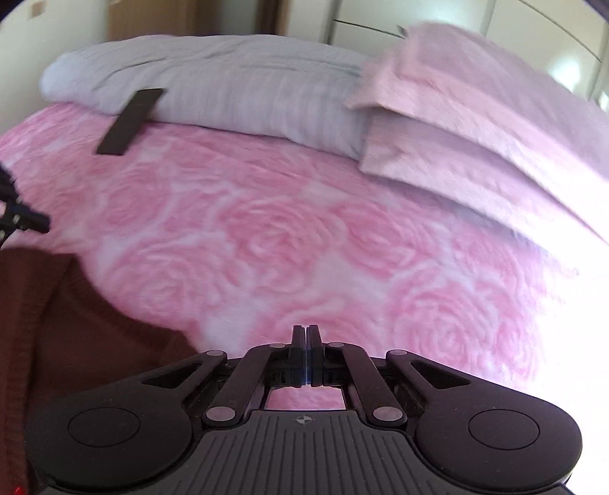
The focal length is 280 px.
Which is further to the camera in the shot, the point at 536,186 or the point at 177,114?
the point at 177,114

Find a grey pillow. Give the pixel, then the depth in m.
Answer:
[228, 84], 0.407 m

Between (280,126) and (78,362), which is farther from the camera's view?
(280,126)

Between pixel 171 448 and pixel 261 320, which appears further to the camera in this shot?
pixel 261 320

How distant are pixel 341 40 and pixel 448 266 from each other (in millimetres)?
1663

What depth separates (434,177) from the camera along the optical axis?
1.212 feet

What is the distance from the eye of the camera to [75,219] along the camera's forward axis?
0.264m

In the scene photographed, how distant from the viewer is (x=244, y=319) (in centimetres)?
23.0

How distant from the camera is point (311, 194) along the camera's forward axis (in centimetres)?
35.1

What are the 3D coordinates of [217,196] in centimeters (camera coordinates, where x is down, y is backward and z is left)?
(-8.3, -32.4, 10.0)

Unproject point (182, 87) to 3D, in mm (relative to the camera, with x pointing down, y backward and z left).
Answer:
(-325, -414, 217)

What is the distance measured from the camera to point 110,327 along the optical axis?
0.189 metres

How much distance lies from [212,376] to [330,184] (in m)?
0.336

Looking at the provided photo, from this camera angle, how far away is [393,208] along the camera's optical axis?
0.363 metres

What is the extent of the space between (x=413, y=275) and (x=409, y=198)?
14.6 cm

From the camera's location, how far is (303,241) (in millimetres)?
298

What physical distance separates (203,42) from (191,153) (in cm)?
45.0

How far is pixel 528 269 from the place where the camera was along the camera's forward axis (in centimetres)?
34.1
